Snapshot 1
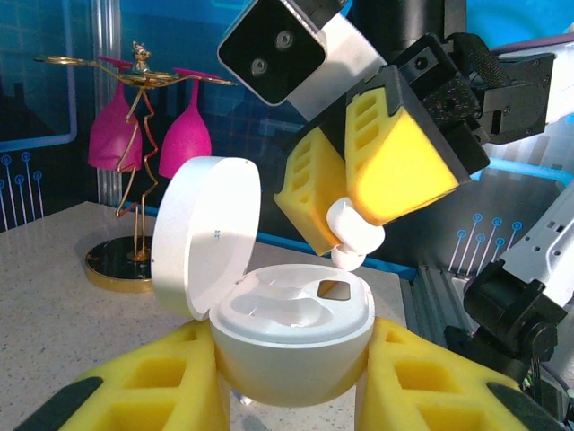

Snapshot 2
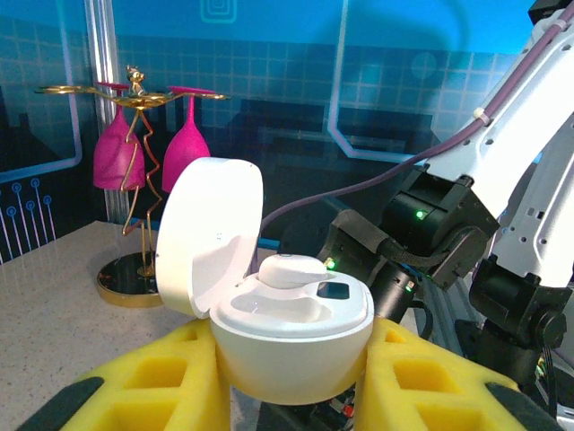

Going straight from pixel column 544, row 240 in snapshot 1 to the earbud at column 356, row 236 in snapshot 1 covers 35.7 centimeters.
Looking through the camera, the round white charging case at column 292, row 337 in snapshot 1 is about 6.8 centimeters away.
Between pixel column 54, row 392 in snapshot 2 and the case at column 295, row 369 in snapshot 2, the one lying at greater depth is pixel column 54, row 392 in snapshot 2.
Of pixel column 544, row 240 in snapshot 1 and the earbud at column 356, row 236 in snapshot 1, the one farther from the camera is pixel column 544, row 240 in snapshot 1.
